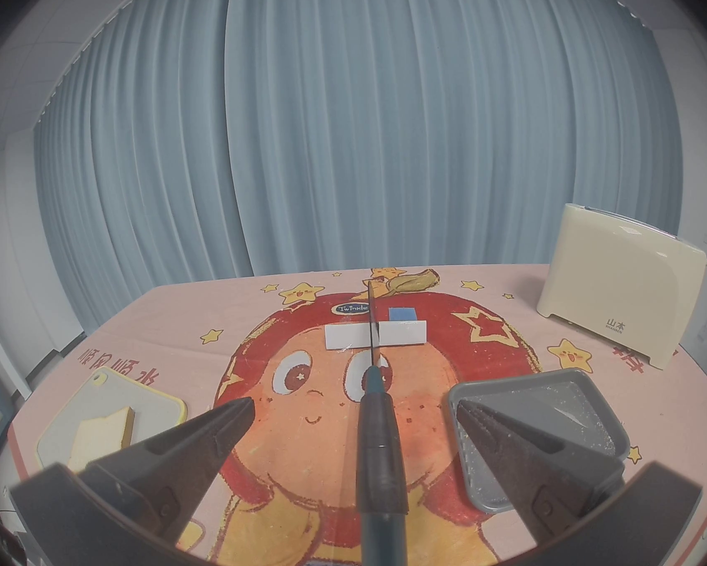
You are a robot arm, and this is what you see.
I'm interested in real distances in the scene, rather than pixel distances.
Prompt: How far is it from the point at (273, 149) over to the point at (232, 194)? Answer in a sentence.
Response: Going straight from the point at (273, 149) to the point at (232, 194) covers 27.2 cm.

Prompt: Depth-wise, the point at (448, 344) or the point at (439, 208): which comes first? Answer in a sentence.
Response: Looking at the point at (448, 344) and the point at (439, 208), the camera sits closer to the point at (448, 344).

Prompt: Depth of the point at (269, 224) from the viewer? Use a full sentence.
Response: The distance from the camera to the point at (269, 224) comes out to 94.5 cm.

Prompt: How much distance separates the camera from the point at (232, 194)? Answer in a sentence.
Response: The camera sees the point at (232, 194) at a depth of 87.0 cm.

